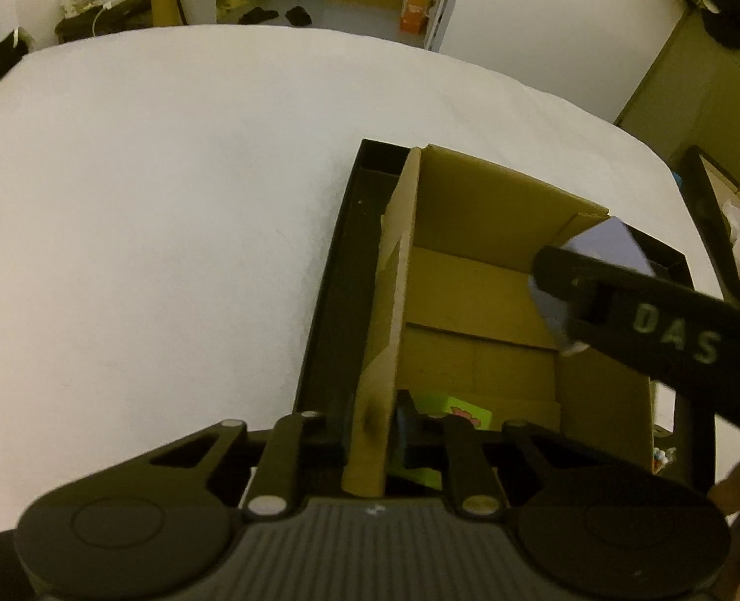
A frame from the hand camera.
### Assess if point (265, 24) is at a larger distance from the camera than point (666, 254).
yes

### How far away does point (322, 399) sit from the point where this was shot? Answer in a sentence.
The depth of point (322, 399) is 21.2cm.

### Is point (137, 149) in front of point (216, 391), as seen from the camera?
no

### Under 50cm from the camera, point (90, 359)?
yes

